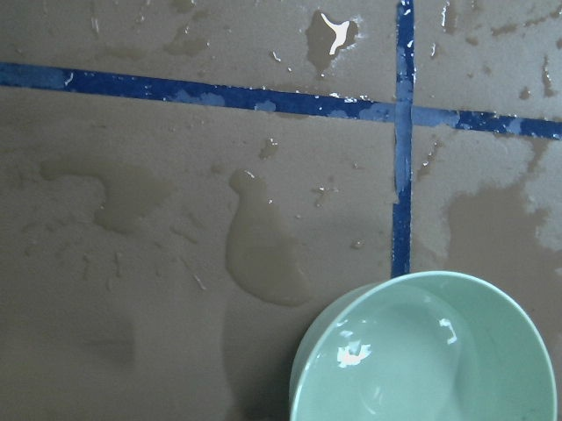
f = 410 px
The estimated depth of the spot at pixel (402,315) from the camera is 201 mm.
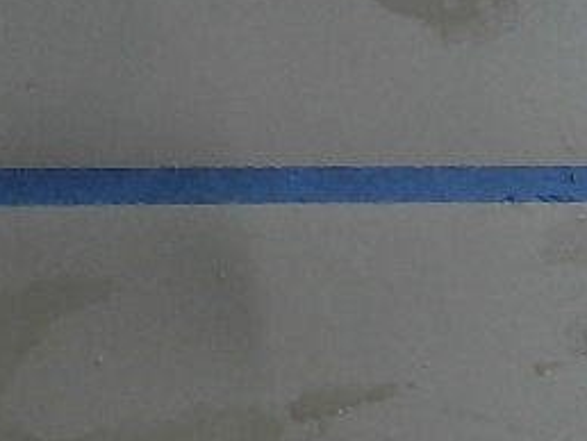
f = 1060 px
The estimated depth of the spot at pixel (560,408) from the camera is 281 mm.
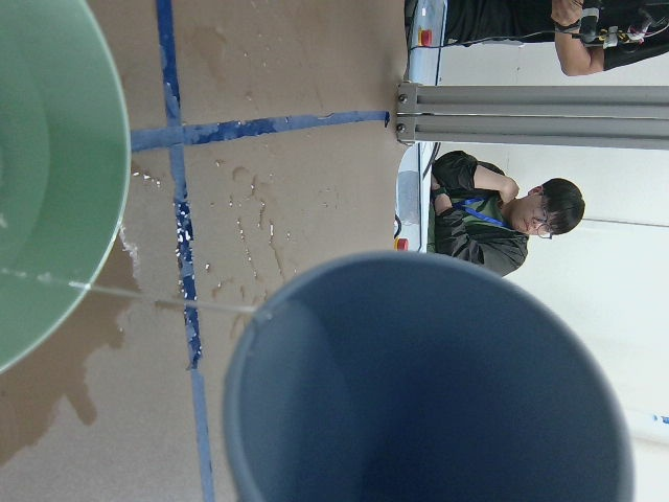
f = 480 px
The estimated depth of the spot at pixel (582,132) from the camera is 498 mm.
